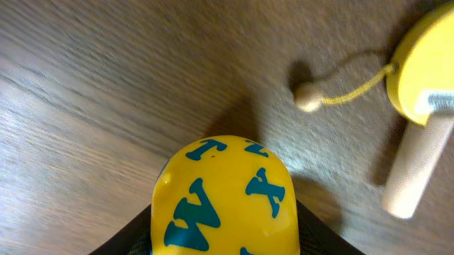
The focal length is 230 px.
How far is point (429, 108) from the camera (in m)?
0.10
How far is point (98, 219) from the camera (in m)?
0.14
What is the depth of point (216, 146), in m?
0.08
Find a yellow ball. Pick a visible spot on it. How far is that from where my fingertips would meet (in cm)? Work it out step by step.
Where the fingertips would meet: at (225, 209), depth ≈ 9.5 cm
Yellow ball: at (224, 202), depth ≈ 6.8 cm
Forward = object depth - fingertip depth = 6.8 - 9.5 = -2.7 cm
Right of the fingertips ≈ 0.0 cm
Down from the fingertips ≈ -1.2 cm
Distance = √(forward² + right² + down²) = √((-2.7)² + 0.0² + (-1.2)²) = 3.0 cm
